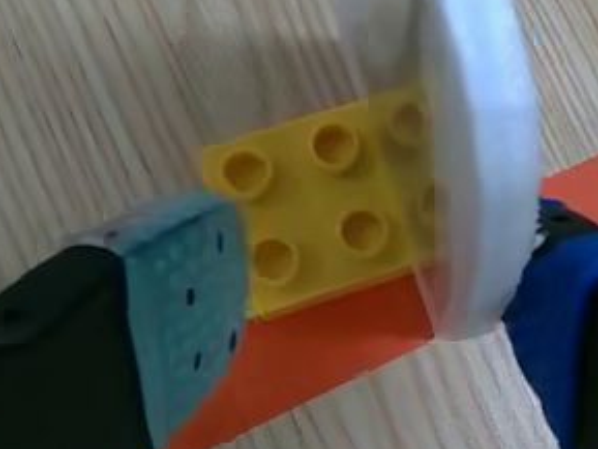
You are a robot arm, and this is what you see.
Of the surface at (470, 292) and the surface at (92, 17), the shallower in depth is the surface at (470, 292).
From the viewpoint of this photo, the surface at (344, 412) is 165 mm away.
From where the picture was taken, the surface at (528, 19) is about 177 mm away.
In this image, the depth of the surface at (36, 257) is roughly 172 mm.
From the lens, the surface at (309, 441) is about 164 mm away.
